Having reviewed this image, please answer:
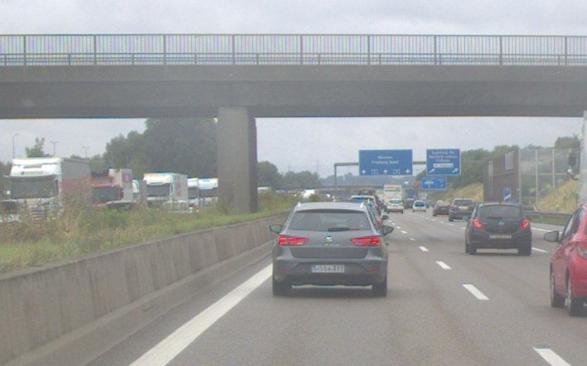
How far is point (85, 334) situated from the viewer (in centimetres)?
2078

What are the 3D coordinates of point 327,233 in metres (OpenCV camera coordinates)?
(0.48, 0.70, 33.90)

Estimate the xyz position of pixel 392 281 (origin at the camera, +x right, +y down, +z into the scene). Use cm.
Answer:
(139, 139, 3389)

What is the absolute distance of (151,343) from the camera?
2535 centimetres

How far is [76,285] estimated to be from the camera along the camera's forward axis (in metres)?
20.6

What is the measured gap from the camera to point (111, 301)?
22.9m

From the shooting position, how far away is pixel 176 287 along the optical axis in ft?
98.0

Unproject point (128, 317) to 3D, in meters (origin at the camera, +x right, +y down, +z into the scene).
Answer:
(-1.64, 1.34, 24.03)

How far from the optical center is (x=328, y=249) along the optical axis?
34027mm

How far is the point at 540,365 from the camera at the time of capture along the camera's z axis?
2244cm

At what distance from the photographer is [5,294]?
16.8 metres

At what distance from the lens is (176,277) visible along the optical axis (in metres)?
29.9
